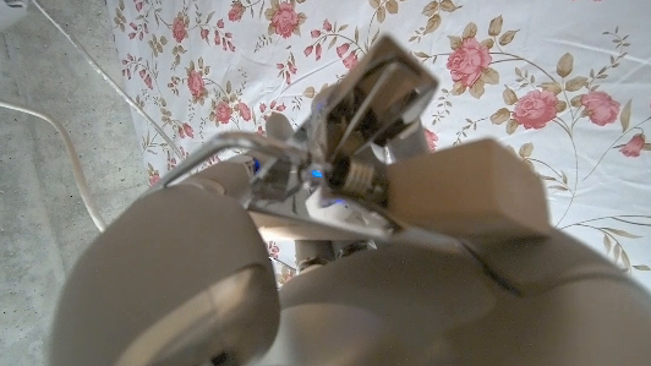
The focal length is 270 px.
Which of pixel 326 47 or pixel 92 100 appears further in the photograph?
pixel 92 100

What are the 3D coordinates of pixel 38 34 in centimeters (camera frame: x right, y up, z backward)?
(-71.3, 33.8, -66.1)

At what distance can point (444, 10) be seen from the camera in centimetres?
40.7

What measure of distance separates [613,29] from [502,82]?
4.71 inches

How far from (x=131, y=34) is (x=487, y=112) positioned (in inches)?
34.06

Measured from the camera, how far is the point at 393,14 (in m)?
0.438

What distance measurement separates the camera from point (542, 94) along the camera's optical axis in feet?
1.241

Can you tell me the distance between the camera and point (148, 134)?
79.2 cm

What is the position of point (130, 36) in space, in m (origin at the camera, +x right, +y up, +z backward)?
(-0.527, 0.364, -0.721)

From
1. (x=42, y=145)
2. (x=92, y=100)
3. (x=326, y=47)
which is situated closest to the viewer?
(x=326, y=47)

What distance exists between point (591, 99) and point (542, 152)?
3.03 inches

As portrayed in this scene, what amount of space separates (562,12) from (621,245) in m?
0.294

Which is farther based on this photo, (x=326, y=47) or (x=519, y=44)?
(x=326, y=47)

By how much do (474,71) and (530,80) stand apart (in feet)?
0.234

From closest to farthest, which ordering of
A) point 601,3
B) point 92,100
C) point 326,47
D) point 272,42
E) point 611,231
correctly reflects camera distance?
point 601,3, point 611,231, point 326,47, point 272,42, point 92,100

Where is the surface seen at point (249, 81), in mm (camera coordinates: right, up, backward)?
(-168, 204, -592)

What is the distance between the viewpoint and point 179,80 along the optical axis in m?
0.687

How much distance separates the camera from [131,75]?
0.757m

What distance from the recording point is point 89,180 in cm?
80.3

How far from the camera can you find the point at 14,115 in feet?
2.103

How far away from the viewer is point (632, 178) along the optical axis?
1.167ft

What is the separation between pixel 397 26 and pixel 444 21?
0.071 metres

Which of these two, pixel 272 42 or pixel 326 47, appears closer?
pixel 326 47
